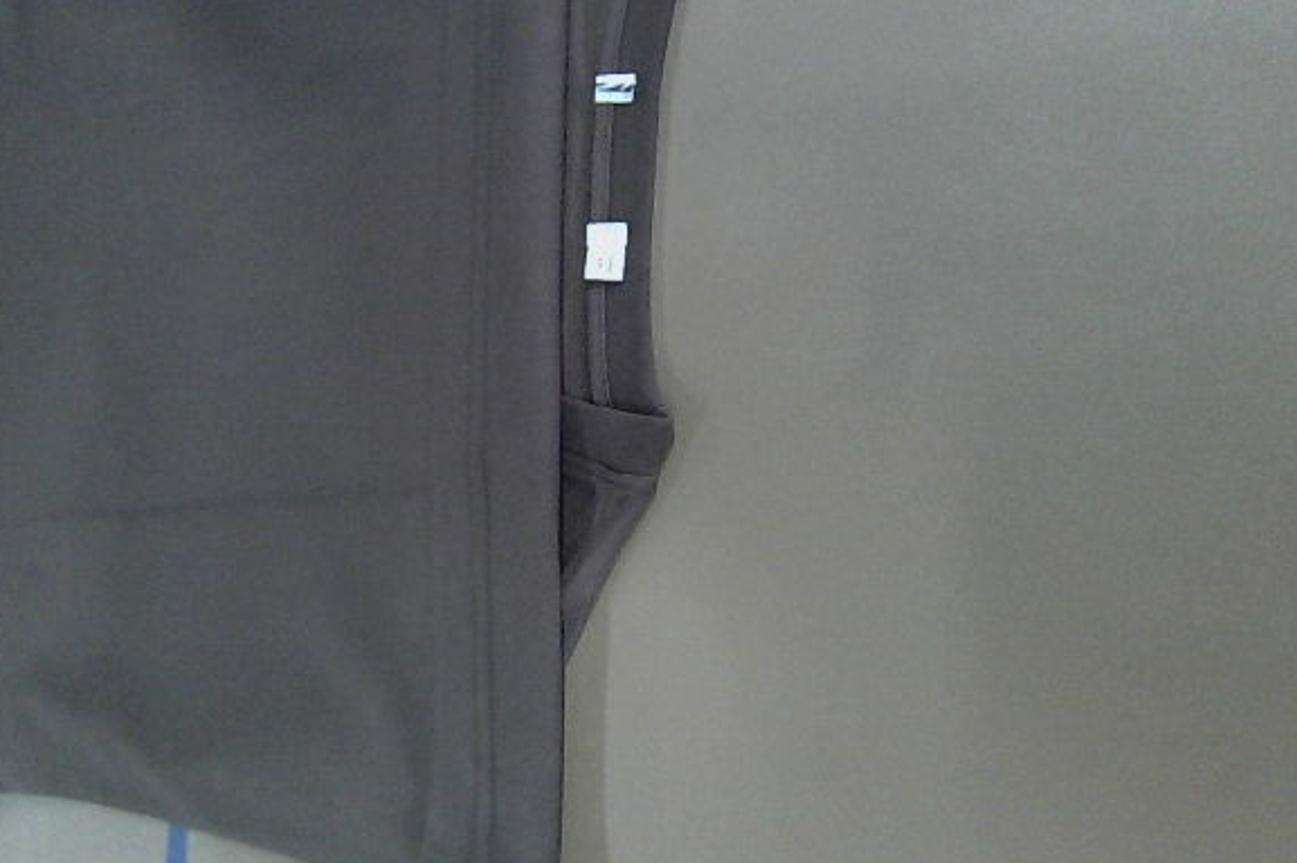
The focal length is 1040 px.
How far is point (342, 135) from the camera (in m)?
0.38
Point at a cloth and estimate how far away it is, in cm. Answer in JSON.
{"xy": [304, 428], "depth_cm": 37.1}
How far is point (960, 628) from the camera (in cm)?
27.6
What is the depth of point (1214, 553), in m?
0.25
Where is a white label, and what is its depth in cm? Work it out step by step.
Position in the image: (605, 234)
Opposite edges: (605, 223), (605, 279)
Apparent size = 279 - 223 = 56 px
Actual size ~ 1.8 cm
Distance = focal length * actual size / apparent size = 1040 * 1.8 / 56 = 33.4 cm
